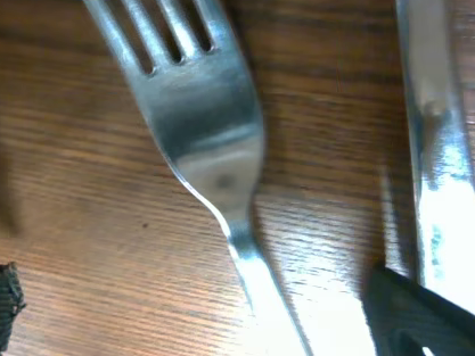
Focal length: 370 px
The separation between the fingertips and the fork handle at pixel (277, 322) measures 3.2 centimeters.
Expressed in the hand's own frame, the displacement to the metal fork at pixel (196, 99) is 0.2 centimeters right, 4.6 centimeters up and 1.2 centimeters forward.
